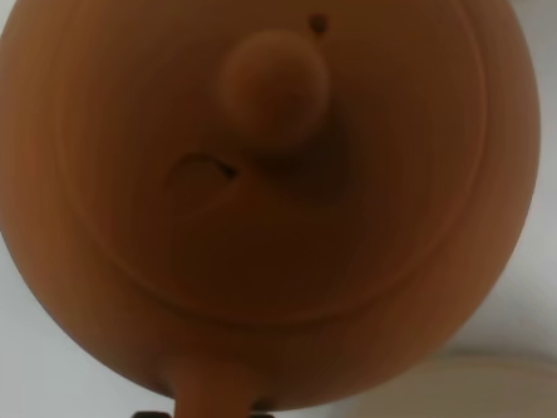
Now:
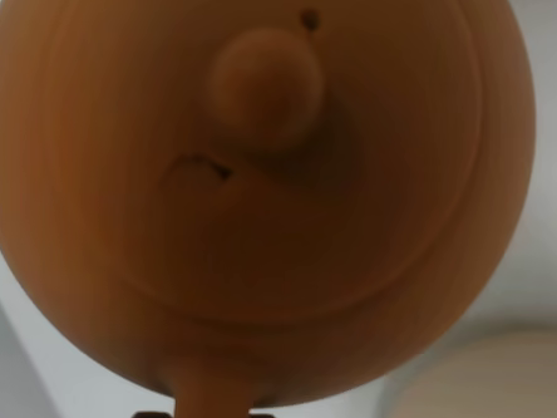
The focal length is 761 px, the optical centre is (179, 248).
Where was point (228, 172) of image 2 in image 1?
moved
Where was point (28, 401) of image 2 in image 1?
out of view
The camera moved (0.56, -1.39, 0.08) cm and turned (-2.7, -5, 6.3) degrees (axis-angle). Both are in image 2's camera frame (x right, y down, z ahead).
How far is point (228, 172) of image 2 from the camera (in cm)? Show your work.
Same point in image 1: it moved, so can't triangulate
Estimated depth: about 9.7 cm
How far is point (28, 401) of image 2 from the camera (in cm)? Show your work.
Same point in image 1: out of view, so can't triangulate
Estimated depth: about 39.1 cm
